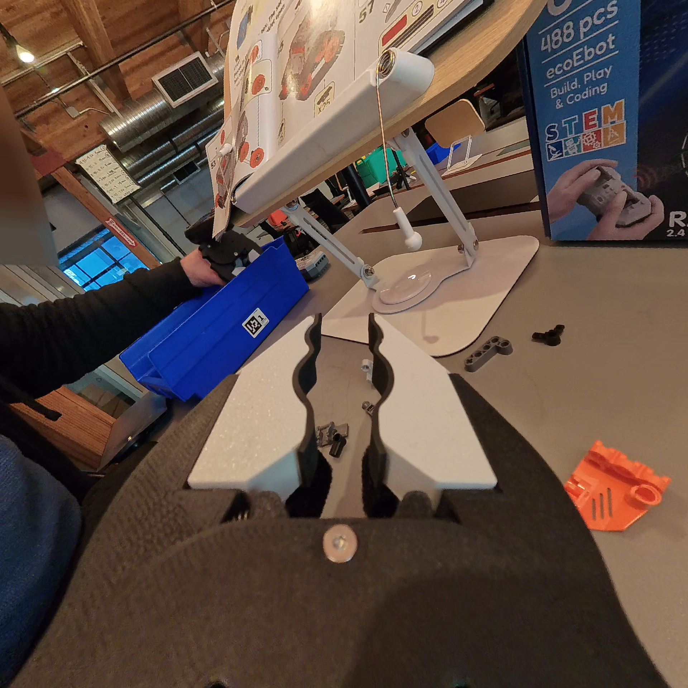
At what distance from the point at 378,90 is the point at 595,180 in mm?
163

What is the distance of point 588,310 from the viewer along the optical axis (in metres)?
0.188

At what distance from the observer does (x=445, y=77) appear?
149 millimetres

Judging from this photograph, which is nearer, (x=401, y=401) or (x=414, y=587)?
(x=414, y=587)

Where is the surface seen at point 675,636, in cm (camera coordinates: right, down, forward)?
(10.2, 9.0, 8.9)

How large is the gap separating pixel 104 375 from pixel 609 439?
4.743m

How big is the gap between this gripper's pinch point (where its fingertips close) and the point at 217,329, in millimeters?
310

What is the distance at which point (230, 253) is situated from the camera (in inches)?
19.37

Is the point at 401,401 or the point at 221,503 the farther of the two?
the point at 401,401

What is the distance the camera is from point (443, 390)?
0.088 meters

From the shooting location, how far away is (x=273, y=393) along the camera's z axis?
0.086 m

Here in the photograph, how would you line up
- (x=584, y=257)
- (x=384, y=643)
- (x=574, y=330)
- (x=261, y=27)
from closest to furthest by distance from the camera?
1. (x=384, y=643)
2. (x=574, y=330)
3. (x=584, y=257)
4. (x=261, y=27)

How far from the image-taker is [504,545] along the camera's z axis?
5.3cm

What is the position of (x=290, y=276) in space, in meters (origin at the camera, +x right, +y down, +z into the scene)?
(-0.093, -0.117, 0.498)

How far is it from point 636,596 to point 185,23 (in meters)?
4.791

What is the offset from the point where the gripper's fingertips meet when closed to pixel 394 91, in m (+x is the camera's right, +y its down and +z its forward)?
(0.027, -0.122, 0.004)

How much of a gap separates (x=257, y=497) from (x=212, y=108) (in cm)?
610.3

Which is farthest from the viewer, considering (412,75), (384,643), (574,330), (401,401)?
(574,330)

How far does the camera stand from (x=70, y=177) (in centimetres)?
349.7

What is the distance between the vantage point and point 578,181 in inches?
8.23

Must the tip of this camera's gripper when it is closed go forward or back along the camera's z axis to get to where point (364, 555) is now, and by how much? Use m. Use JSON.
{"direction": "back", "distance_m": 0.104}

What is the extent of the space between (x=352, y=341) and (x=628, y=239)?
0.236 meters

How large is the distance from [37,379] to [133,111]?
4589 mm

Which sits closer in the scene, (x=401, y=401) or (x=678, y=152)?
(x=401, y=401)

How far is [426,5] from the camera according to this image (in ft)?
0.478

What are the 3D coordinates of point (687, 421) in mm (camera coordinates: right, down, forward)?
(146, 33, 123)

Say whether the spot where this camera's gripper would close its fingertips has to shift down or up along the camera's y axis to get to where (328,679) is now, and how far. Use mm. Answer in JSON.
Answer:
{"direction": "down", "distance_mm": 57}
